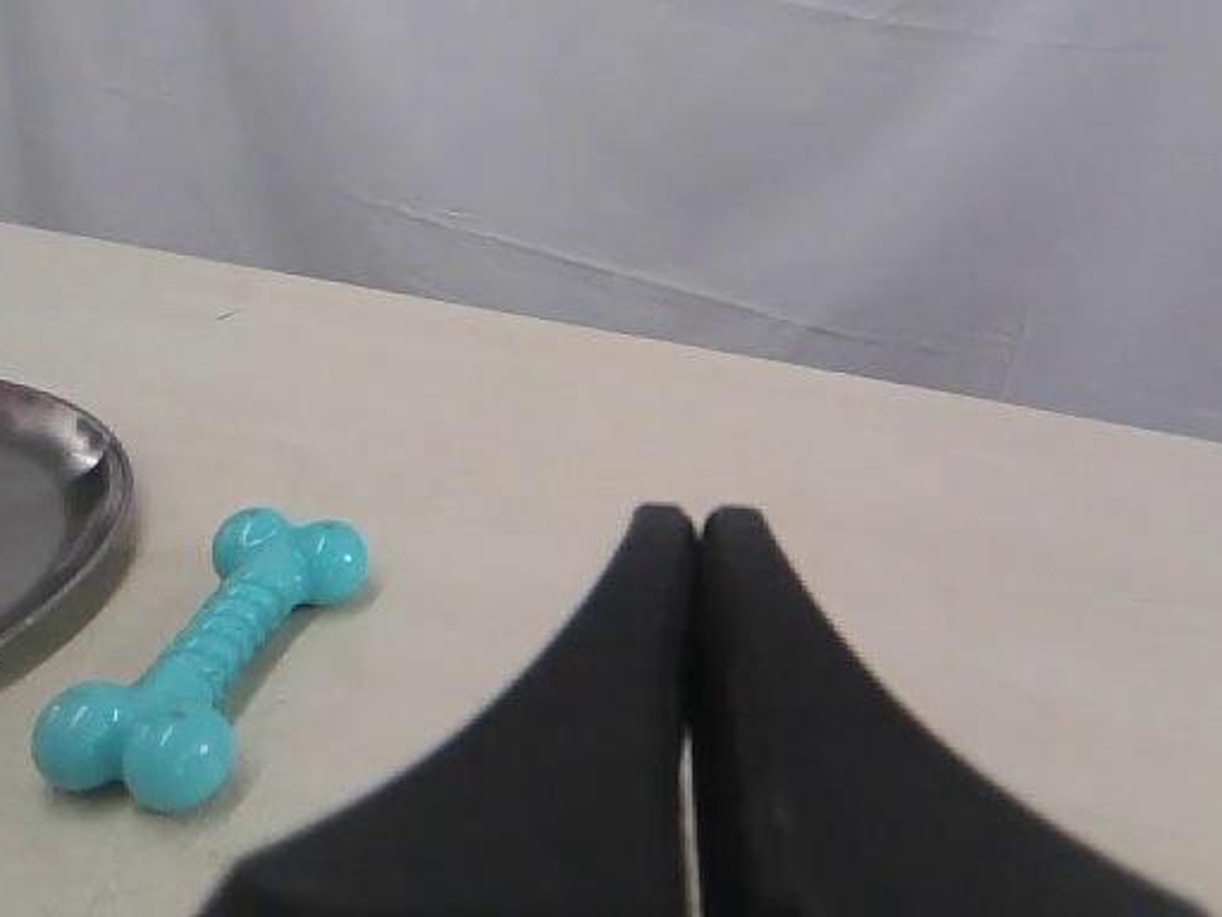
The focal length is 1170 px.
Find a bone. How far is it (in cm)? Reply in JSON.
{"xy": [156, 736], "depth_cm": 34.9}
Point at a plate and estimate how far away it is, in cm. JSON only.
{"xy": [17, 474], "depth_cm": 51.2}
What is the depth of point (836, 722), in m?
0.077
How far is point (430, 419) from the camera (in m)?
0.604
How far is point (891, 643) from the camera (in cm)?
47.6
